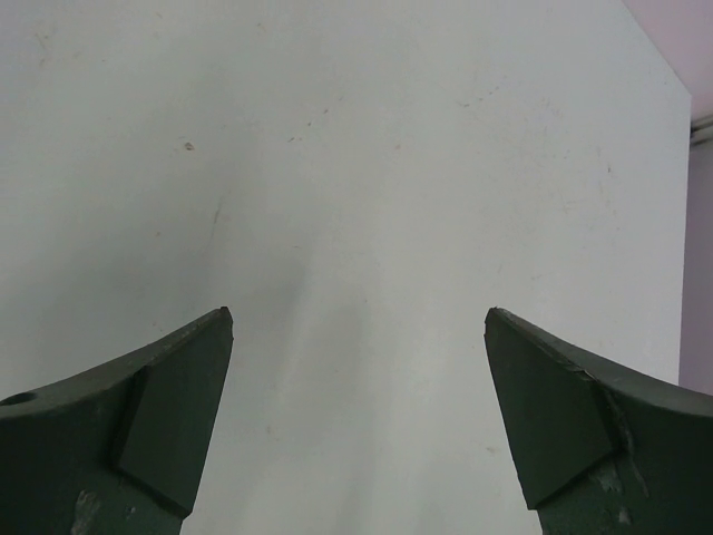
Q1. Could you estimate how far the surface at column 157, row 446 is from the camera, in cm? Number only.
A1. 9.6

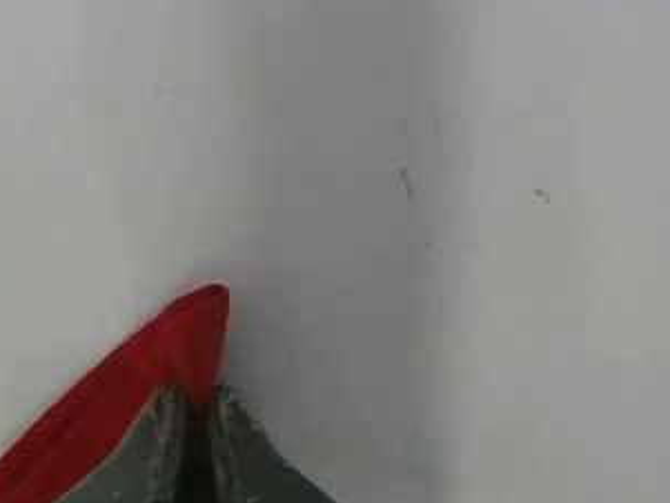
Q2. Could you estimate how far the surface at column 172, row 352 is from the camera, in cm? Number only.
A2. 14.3

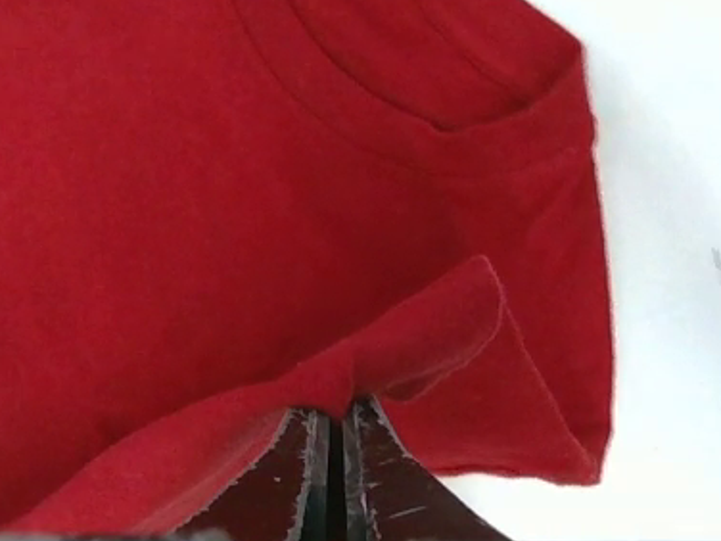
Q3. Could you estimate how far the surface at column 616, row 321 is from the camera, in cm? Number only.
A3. 25.5

